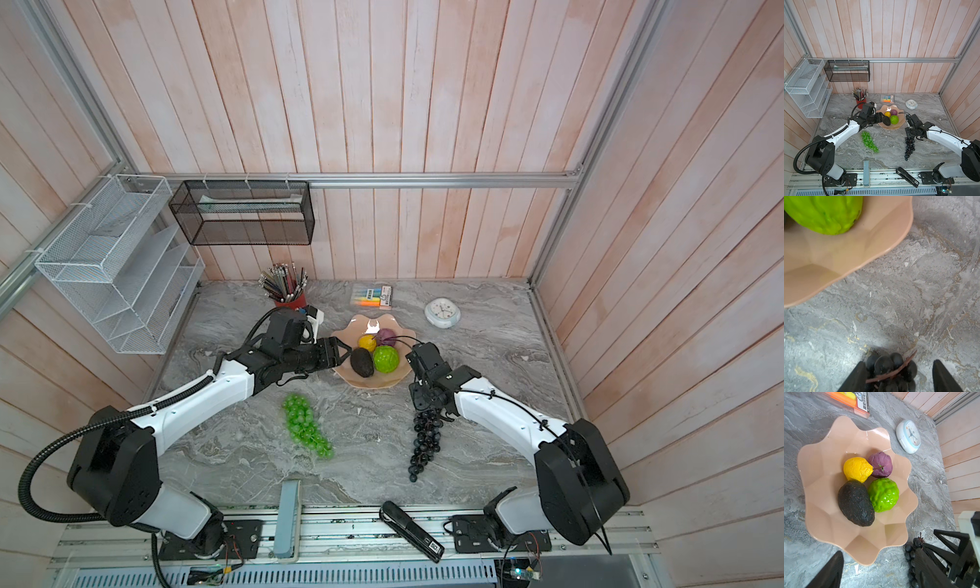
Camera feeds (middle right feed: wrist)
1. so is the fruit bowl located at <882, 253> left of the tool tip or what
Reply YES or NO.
YES
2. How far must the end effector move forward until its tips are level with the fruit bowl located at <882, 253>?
roughly 1.6 in
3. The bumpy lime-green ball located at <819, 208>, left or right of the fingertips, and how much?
left by 2.4 in
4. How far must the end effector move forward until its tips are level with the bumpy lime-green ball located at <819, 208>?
roughly 2.3 in
